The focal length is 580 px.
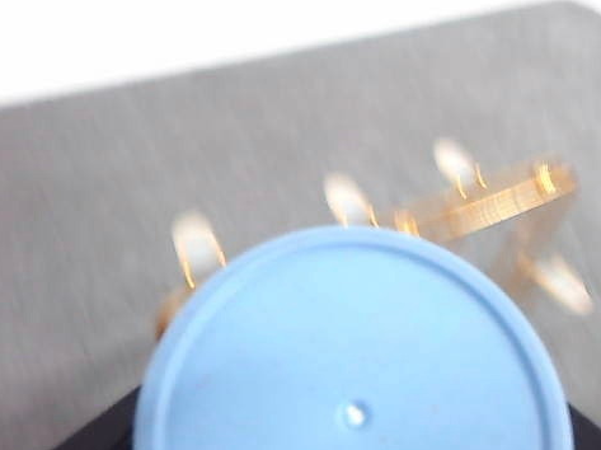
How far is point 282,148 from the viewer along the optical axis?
0.56 m

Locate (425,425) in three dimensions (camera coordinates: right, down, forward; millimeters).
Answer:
(17, 27, 76)

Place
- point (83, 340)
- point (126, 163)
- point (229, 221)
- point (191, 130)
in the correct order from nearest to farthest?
1. point (83, 340)
2. point (229, 221)
3. point (126, 163)
4. point (191, 130)

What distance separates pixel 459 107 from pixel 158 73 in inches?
12.75

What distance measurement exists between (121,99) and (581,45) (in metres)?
0.59

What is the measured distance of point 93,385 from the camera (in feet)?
1.24

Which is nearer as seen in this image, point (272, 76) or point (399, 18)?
point (272, 76)

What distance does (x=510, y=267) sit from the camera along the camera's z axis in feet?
1.58

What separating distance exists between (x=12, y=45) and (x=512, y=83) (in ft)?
1.72

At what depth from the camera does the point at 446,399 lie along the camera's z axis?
7.7 centimetres

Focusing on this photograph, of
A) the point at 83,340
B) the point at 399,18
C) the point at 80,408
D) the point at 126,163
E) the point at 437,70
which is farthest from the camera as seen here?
the point at 399,18

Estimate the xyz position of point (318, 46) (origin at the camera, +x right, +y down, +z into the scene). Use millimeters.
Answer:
(21, -210, 686)

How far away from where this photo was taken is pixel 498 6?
80.1 cm

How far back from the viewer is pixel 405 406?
77 mm

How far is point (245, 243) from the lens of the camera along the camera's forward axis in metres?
0.47

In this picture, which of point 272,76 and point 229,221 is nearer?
point 229,221

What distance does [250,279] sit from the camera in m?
0.08

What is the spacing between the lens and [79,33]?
55.1 cm

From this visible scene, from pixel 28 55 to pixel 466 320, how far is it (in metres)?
0.56

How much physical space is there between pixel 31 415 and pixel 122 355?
0.206ft

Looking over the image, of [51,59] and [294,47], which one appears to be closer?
[51,59]

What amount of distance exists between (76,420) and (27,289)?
0.11 m

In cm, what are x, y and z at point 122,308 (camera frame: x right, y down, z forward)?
(-12.7, 6.0, 42.1)
